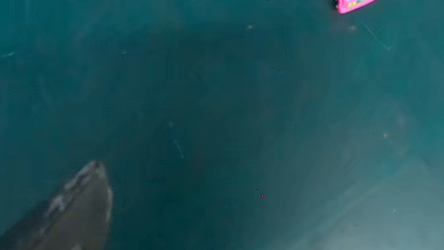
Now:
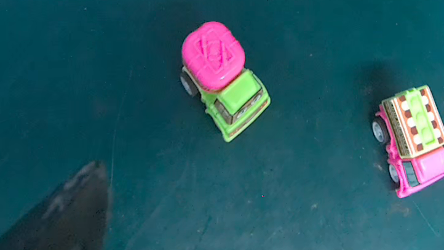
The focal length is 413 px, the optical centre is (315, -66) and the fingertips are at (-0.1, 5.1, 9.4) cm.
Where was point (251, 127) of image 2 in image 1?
out of view
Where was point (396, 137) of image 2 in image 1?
out of view
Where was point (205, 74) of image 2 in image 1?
out of view
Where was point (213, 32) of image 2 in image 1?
out of view
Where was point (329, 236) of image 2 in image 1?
[266, 53]
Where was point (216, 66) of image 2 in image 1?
out of view
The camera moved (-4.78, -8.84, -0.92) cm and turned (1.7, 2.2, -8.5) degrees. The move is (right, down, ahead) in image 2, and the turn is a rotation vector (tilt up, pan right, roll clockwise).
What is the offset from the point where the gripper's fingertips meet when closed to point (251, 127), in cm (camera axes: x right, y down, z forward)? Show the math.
Same point in image 1: out of view, so can't triangulate
Depth by eye: about 22.1 cm
Right of the camera: about -3.4 cm
Down from the camera: about 9.6 cm
Offset = (right, down, depth) - fingertips = (-3.4, 9.6, 22.1) - (-0.1, 5.1, 9.4) = (-3.3, 4.5, 12.7) cm
Between the fingers? no
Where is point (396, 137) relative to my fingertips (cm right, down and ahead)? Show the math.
Same point in image 1: out of view, so can't triangulate
Depth by eye: about 22.4 cm
Right of the camera: about 4.4 cm
Down from the camera: about 10.2 cm
Offset = (right, down, depth) - fingertips = (4.4, 10.2, 22.4) - (-0.1, 5.1, 9.4) = (4.5, 5.1, 13.0) cm
Between the fingers? no
